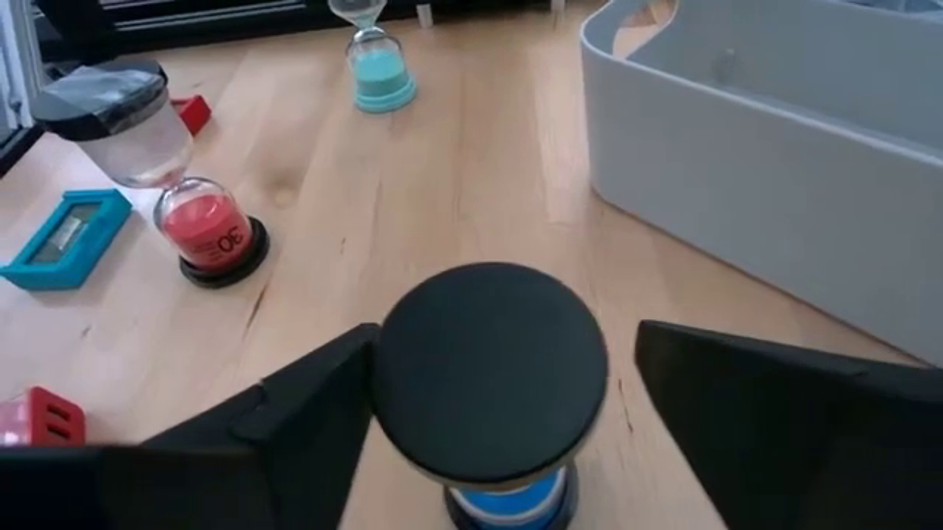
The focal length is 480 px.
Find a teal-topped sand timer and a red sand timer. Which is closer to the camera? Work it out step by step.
Teal-topped sand timer: at (385, 93), depth ≈ 31.8 cm
Red sand timer: at (103, 108), depth ≈ 17.0 cm
Compare the depths: 17.0 < 31.8
Closer: red sand timer
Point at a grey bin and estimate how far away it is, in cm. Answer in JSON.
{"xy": [763, 118], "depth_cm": 15.3}
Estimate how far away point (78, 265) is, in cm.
25.5
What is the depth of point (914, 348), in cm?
17.4
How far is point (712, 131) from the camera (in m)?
0.171
